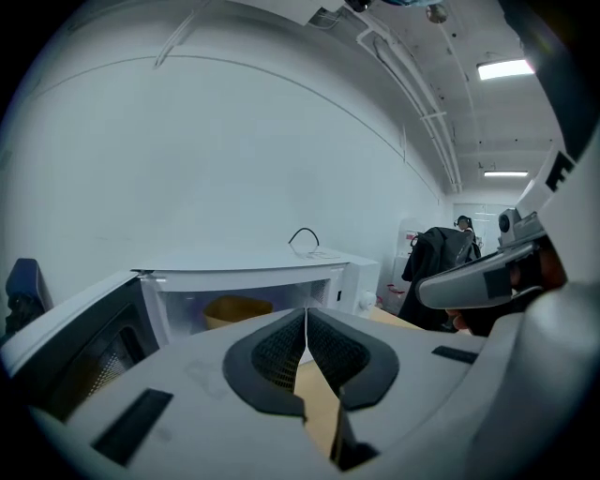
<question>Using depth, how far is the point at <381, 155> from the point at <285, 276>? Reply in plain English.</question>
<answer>Looks like 1578mm.</answer>
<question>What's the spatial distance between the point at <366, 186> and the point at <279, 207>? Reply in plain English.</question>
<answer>That's roughly 805mm.</answer>
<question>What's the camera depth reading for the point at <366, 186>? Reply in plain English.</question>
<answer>Close to 1107mm.</answer>
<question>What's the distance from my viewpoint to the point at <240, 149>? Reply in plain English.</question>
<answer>Around 613mm.</answer>
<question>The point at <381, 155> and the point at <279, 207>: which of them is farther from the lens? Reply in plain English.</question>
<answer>the point at <381, 155></answer>
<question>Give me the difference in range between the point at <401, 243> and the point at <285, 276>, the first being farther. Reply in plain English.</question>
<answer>1266mm farther.</answer>
